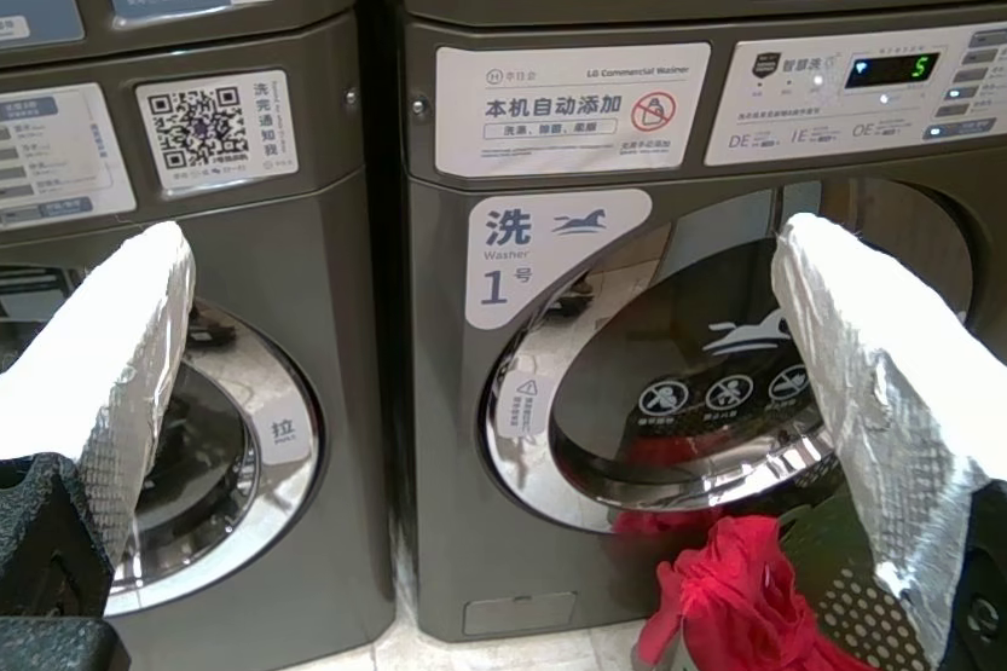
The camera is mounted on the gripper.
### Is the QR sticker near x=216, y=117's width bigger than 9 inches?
No.

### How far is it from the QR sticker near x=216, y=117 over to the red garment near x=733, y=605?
815 millimeters.

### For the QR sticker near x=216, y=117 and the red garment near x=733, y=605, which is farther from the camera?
The red garment.

